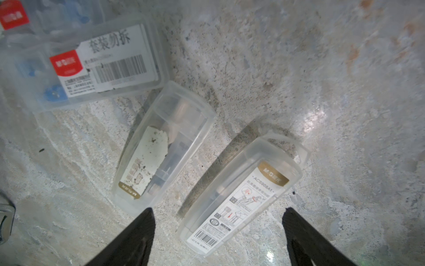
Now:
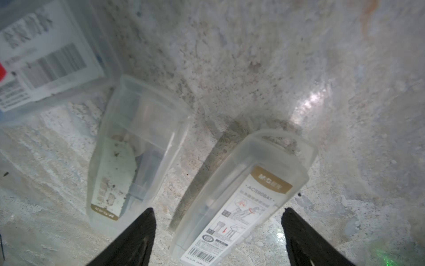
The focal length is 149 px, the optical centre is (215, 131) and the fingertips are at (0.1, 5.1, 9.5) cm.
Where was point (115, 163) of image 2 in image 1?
[150, 147]
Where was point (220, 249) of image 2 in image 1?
[223, 234]
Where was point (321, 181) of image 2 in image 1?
[312, 182]
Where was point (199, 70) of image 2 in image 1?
[225, 84]
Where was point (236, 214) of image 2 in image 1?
[242, 201]
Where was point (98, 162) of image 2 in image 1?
[136, 145]
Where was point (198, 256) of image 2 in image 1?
[203, 239]
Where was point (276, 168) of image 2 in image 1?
[278, 165]
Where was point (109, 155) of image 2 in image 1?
[147, 140]
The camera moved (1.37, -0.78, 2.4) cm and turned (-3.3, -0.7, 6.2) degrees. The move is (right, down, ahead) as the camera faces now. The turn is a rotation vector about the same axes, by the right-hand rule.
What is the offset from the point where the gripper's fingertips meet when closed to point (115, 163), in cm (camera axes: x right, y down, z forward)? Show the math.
Same point in image 1: (150, 147)
Lens distortion: small
Without the rotation = (150, 147) rotated by (3.3, 0.7, -6.2) degrees = (154, 145)
Shift in x = 154 − 115 = 39 px
Pixels from centre = 154 − 215 = -61 px
Depth = (focal length × move right − pixels from centre × move ahead) / shift = (149 × 1.37 − (-61) × 2.4) / 39 = (204.13 − (-146.4)) / 39 = 350.53 / 39 = 9.0 cm
Right of the camera = (x − centre x) × depth / focal length = (115 − 215) × 9.0 / 149 = -6.0 cm
Down from the camera = (y − centre y) × depth / focal length = (163 − 131) × 9.0 / 149 = 1.9 cm
From the fingertips = (right, down, depth) − fingertips = (-6.0, 1.9, 9.0) − (0.1, 5.1, 9.5) = (-6.1, -3.2, -0.5) cm
Would the fingertips close on that exact spot? no
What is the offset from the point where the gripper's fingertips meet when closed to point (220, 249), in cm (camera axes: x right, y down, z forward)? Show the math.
Same point in image 1: (223, 234)
Lens distortion: small
Without the rotation = (223, 234) rotated by (3.3, 0.7, -6.2) degrees = (235, 220)
Shift in y = 220 − 249 = -29 px
Pixels from centre = 220 − 131 = 89 px
Depth = (focal length × move down − pixels from centre × move ahead) / shift = (149 × (-0.78) − 89 × 2.4) / (-29) = (-116.22 − 213.6) / (-29) = -329.82 / (-29) = 11.4 cm
Right of the camera ≈ 0.4 cm
Down from the camera ≈ 8.4 cm
From the fingertips = (right, down, depth) − fingertips = (0.4, 8.4, 11.4) − (0.1, 5.1, 9.5) = (0.3, 3.3, 1.9) cm
Would the fingertips close on that exact spot? no
